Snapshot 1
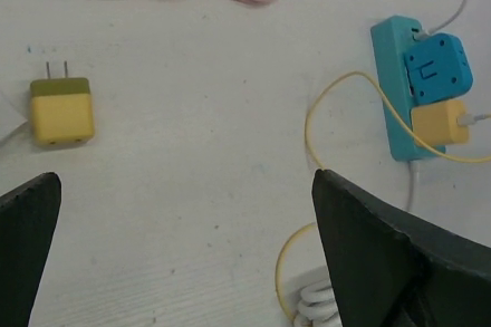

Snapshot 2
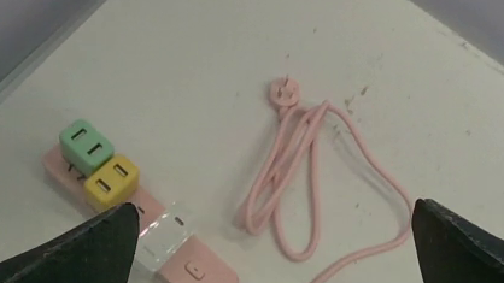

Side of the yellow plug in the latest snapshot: left.
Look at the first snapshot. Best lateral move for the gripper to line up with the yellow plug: right.
